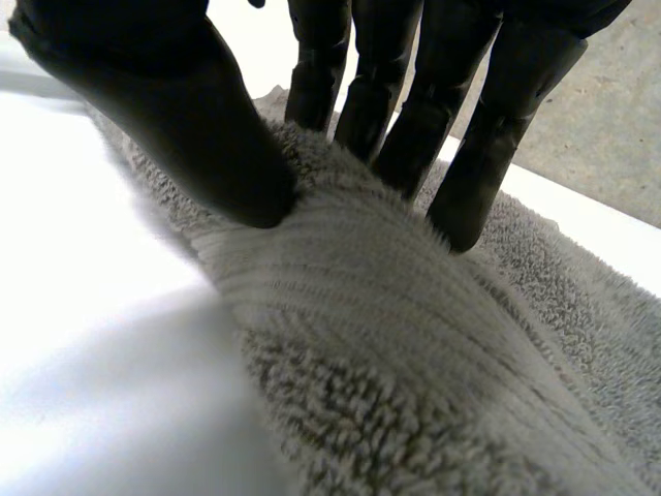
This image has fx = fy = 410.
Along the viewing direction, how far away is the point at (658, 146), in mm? 494 mm from the camera.
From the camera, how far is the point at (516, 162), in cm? I'd estimate 62.0 cm.
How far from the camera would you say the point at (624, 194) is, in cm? Looks like 52.4 cm.
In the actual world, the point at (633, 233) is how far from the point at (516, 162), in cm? Best guess: 21.8 cm.
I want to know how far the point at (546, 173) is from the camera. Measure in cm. The depth is 59.1 cm.
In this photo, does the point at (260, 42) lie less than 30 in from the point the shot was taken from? Yes
